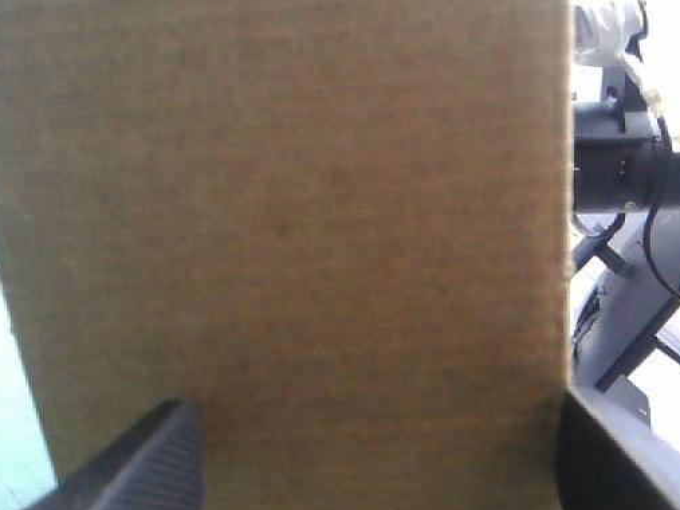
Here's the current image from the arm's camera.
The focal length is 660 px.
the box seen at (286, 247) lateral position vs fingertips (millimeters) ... left: 16
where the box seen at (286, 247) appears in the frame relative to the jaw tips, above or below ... above
